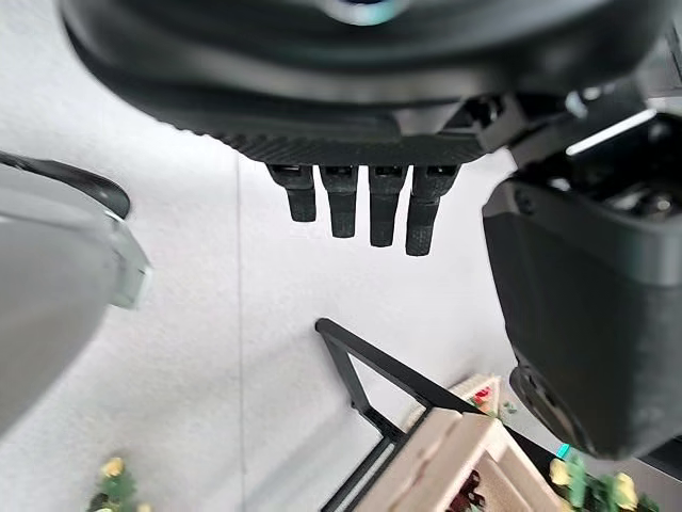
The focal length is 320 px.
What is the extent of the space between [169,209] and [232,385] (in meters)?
0.323

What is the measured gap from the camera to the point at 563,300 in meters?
0.064

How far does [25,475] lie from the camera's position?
0.413 meters

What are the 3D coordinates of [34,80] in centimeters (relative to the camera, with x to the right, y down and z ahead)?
(-35.6, -20.5, 34.4)

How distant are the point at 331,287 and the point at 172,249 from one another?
307 millimetres

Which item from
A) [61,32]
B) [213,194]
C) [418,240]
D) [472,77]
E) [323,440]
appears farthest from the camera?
[323,440]

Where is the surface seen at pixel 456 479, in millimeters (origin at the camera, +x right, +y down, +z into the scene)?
(98, 214, 325)

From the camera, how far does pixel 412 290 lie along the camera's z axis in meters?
0.858

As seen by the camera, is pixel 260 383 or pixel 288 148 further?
pixel 260 383

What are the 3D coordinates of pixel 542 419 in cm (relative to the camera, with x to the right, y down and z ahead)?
(5.2, 4.3, 9.1)

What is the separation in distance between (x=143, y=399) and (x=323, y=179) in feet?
1.757

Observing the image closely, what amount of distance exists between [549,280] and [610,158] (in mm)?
24

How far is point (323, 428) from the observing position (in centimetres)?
75.2

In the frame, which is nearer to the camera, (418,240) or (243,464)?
(418,240)

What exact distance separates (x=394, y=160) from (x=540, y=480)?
0.426 m

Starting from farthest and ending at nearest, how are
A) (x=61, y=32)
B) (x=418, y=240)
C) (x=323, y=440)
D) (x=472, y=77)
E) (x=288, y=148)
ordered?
(x=323, y=440)
(x=61, y=32)
(x=418, y=240)
(x=288, y=148)
(x=472, y=77)

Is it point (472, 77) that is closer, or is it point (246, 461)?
point (472, 77)

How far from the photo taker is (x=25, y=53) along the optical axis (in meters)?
0.333

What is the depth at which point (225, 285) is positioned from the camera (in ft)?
1.744

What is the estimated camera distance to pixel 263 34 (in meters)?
0.043

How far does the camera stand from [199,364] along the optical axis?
534mm

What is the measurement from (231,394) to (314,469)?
33.3 cm

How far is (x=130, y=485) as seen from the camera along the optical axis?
1.539 ft
